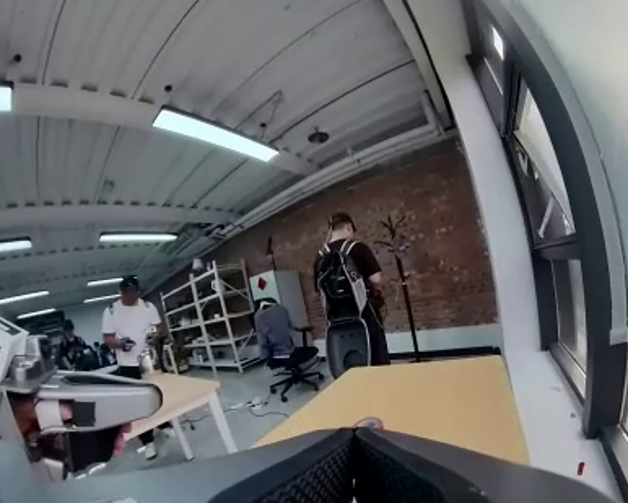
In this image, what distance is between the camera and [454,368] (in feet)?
2.159

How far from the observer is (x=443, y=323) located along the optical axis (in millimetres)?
2594

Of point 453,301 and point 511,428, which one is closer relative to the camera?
point 511,428

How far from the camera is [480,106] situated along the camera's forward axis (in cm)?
146.5

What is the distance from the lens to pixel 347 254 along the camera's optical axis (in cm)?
164.7

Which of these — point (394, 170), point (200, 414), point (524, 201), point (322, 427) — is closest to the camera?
point (322, 427)

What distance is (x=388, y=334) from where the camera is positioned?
9.902 ft

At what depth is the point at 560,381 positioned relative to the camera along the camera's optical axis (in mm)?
729

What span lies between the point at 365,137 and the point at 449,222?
158.1 centimetres

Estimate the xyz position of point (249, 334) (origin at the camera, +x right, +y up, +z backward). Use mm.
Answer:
(-1222, -1488, -4343)

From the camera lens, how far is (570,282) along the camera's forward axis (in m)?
1.033

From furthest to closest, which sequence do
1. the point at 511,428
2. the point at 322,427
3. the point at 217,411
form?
1. the point at 217,411
2. the point at 322,427
3. the point at 511,428

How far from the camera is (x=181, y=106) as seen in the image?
6.702ft

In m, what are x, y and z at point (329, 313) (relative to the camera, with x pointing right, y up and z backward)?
(0.102, -0.426, -1.663)

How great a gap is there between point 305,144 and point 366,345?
8.693 feet

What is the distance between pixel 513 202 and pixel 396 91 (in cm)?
174.4

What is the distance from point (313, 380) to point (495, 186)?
9.281ft

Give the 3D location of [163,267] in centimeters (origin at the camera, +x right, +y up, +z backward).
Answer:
(-394.6, -28.6, -612.6)

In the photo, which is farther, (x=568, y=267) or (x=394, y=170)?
(x=394, y=170)

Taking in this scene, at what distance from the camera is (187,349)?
17.958 ft

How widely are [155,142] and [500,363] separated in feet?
10.671

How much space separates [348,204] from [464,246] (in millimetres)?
1632
